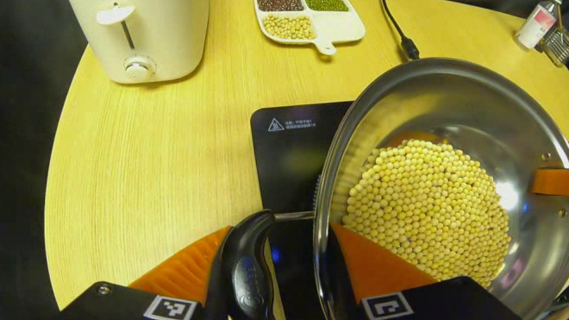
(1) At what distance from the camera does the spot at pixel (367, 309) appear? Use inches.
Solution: Its depth is about 2.8 inches.
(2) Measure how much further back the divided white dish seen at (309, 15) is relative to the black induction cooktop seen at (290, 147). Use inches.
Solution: By about 4.5 inches.
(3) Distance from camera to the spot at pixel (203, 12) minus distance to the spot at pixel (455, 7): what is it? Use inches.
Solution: Approximately -7.0 inches.
